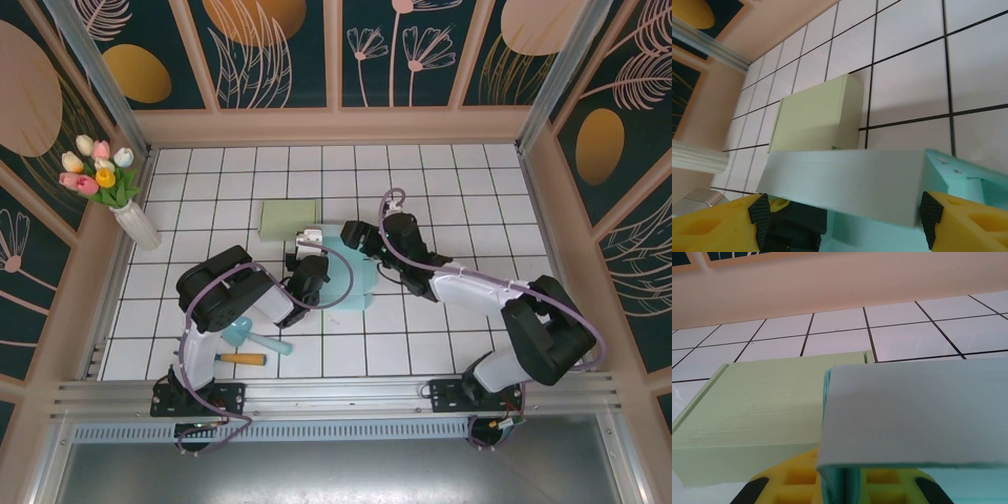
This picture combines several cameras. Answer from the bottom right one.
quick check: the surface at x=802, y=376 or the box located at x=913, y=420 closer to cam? the box located at x=913, y=420
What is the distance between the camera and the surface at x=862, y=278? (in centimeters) 41.2 cm
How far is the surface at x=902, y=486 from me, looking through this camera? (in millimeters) 59 mm
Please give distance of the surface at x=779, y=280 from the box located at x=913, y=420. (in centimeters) 44.6 cm
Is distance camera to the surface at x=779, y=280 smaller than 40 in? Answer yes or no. yes
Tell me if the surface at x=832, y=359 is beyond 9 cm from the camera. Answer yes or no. yes
